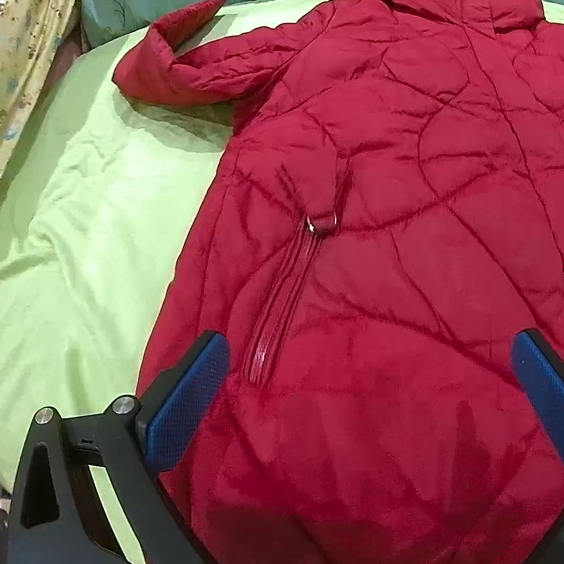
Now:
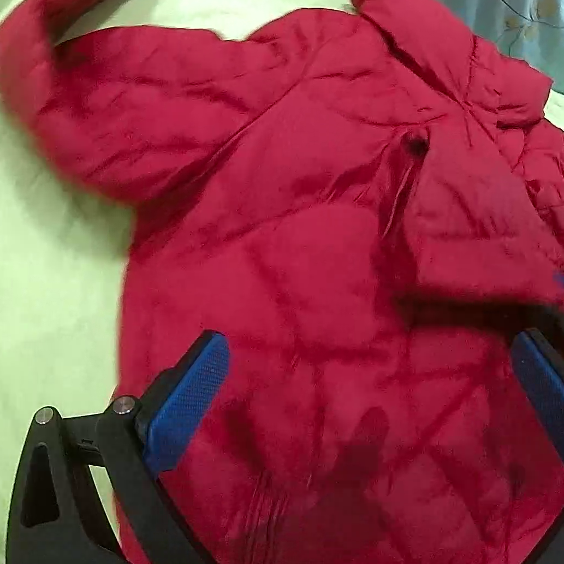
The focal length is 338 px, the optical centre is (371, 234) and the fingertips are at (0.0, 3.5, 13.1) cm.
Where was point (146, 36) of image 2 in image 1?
[224, 40]
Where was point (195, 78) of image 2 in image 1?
[259, 45]
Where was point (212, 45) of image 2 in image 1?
[266, 30]
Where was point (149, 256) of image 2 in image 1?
[243, 126]
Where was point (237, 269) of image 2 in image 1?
[295, 118]
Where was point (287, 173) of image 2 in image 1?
[322, 72]
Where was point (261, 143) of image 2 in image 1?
[303, 62]
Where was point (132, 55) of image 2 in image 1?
[219, 51]
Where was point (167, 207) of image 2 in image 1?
[253, 101]
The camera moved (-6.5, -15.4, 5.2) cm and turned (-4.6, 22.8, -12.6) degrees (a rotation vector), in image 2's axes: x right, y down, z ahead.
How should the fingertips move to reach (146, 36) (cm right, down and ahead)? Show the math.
In image 1: (224, 40)
Lens distortion: too large to triangulate
Depth ≈ 16.8 cm
Right of the camera ≈ -15.9 cm
Down from the camera ≈ -14.1 cm
From the fingertips = (right, down, depth) − fingertips = (-15.9, -14.1, 16.8) − (0.0, 3.5, 13.1) = (-15.9, -17.6, 3.7) cm
Between the fingers? no
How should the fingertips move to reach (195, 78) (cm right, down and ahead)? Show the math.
In image 1: (259, 45)
Lens distortion: too large to triangulate
Depth ≈ 16.8 cm
Right of the camera ≈ -10.6 cm
Down from the camera ≈ -9.5 cm
From the fingertips = (right, down, depth) − fingertips = (-10.6, -9.5, 16.8) − (0.0, 3.5, 13.1) = (-10.6, -13.0, 3.7) cm
Between the fingers? no
